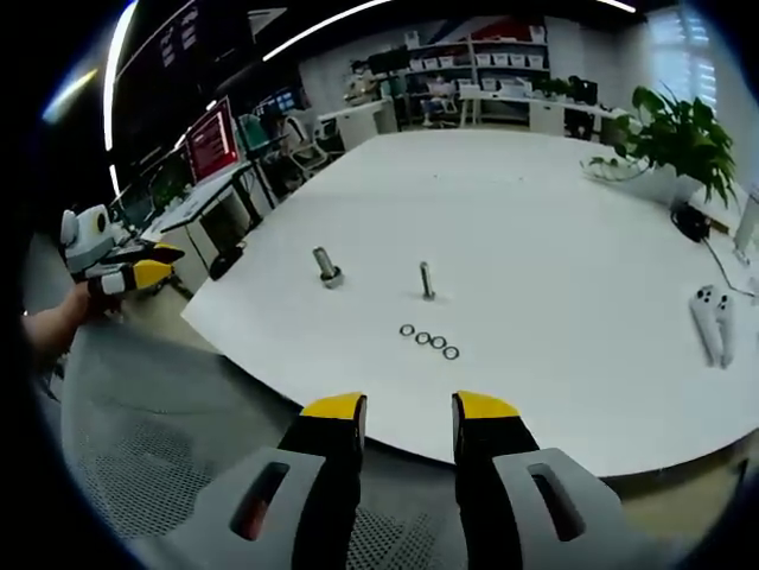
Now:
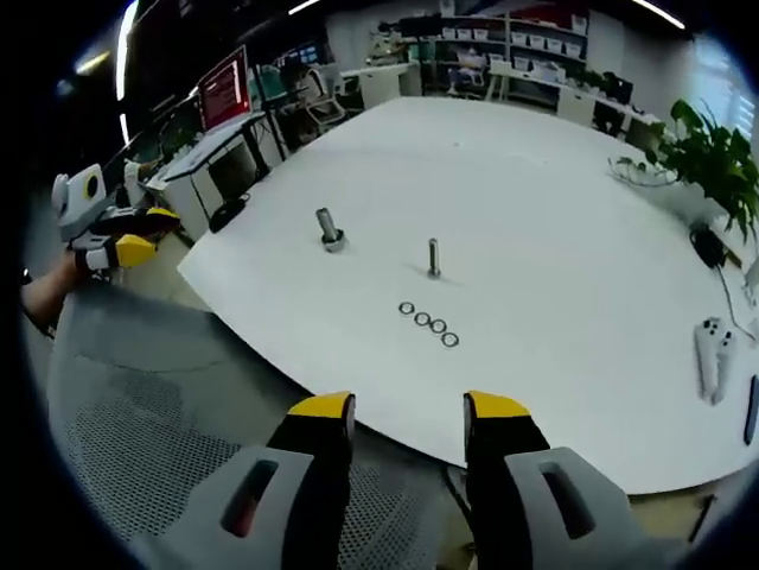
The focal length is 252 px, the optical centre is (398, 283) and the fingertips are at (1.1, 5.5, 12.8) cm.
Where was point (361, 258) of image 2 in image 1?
[359, 290]
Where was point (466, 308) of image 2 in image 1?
[463, 321]
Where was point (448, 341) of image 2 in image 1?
[450, 354]
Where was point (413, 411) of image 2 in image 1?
[422, 423]
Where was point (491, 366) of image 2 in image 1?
[492, 371]
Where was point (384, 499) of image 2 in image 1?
[399, 518]
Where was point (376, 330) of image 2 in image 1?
[380, 354]
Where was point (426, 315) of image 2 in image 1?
[426, 334]
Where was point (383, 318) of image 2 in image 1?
[386, 342]
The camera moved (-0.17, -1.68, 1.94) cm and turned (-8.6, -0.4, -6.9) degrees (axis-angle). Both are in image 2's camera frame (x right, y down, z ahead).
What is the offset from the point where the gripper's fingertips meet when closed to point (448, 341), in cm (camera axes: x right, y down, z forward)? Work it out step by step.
In image 1: (450, 354)
Lens distortion: too large to triangulate
Depth by eye ≈ 25.8 cm
Right of the camera ≈ 5.3 cm
Down from the camera ≈ 6.1 cm
Offset = (right, down, depth) − fingertips = (5.3, 6.1, 25.8) − (1.1, 5.5, 12.8) = (4.2, 0.6, 13.0) cm
Is that point where the fingertips would close? no
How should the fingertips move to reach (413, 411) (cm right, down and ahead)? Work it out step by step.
In image 1: (422, 423)
Lens distortion: too large to triangulate
Depth by eye ≈ 22.0 cm
Right of the camera ≈ 1.4 cm
Down from the camera ≈ 12.3 cm
Offset = (right, down, depth) − fingertips = (1.4, 12.3, 22.0) − (1.1, 5.5, 12.8) = (0.3, 6.8, 9.2) cm
Is that point where the fingertips would close? no
